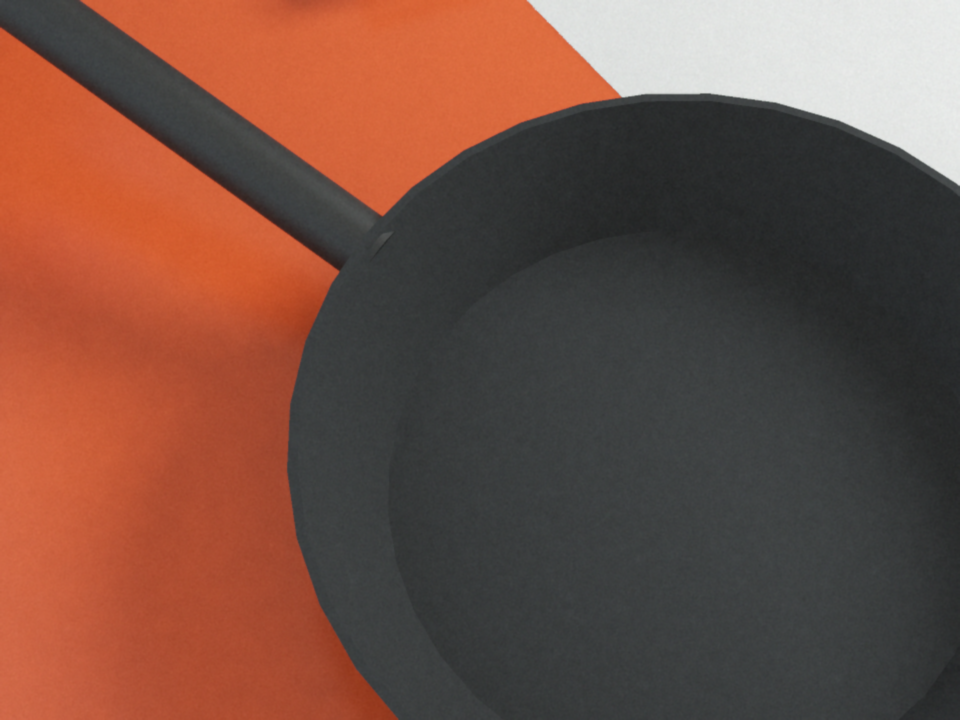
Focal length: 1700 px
distance from camera to the point at 460,223 - 0.542 meters.
measured distance the point at 926,430 to the point at 952,235 - 0.062 meters.
the point at 926,430 observed depth - 0.536 meters.
the point at 653,268 depth estimate - 0.563 meters.
the point at 210,367 depth value - 0.551 meters.
the point at 952,235 range from camera - 0.532 meters.
